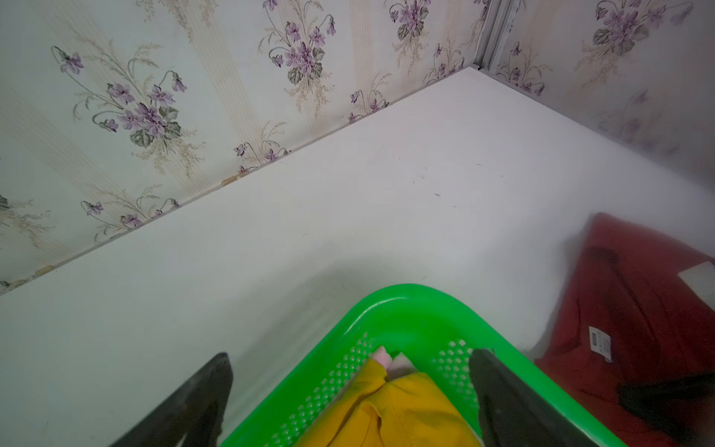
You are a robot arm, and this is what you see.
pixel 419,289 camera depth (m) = 0.20
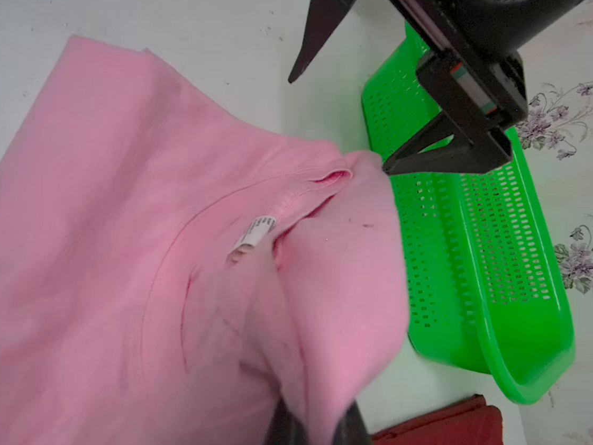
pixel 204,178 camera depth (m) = 0.24
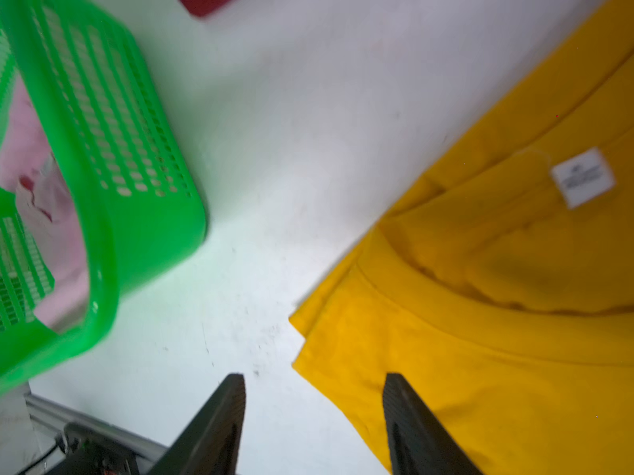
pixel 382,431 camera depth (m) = 0.17
